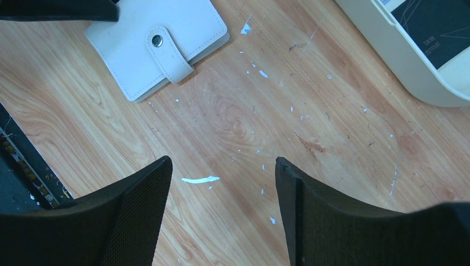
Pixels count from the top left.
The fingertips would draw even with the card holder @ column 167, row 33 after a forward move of 10.2 cm.
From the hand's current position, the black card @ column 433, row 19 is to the right.
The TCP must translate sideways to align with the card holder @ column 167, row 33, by 4.7 cm left.
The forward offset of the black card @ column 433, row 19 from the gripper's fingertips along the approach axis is 9.7 cm.
